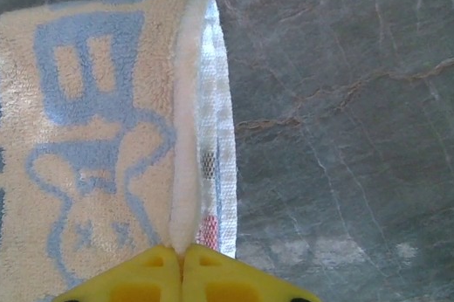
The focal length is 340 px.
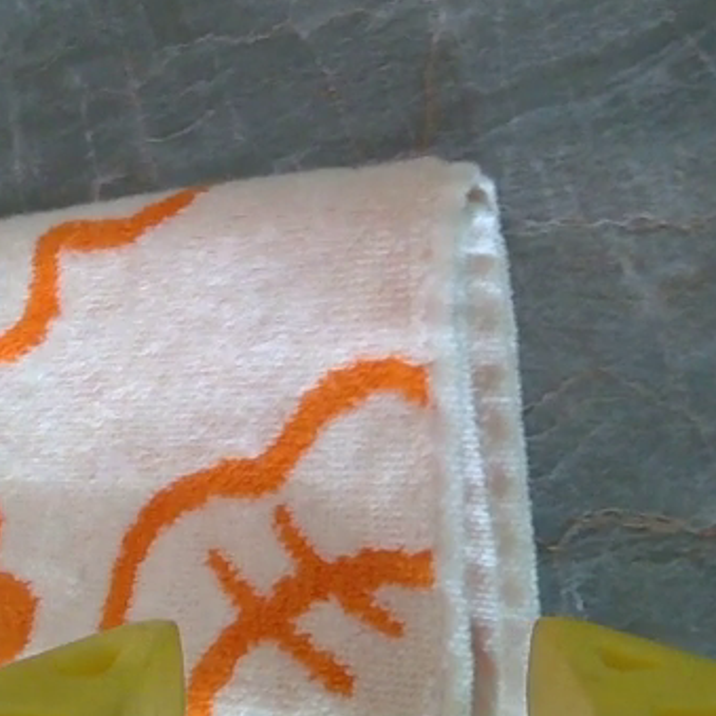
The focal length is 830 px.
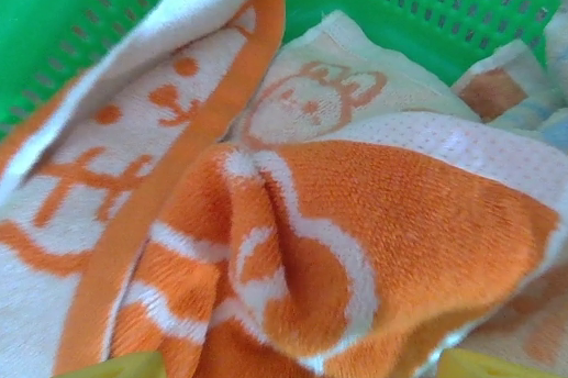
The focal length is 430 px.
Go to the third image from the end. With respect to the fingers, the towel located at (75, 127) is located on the left.
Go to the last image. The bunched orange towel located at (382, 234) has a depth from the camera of eleven centimetres.
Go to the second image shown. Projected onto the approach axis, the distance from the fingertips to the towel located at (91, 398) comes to seven centimetres.
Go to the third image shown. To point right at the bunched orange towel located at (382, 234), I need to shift two centimetres right and two centimetres up.
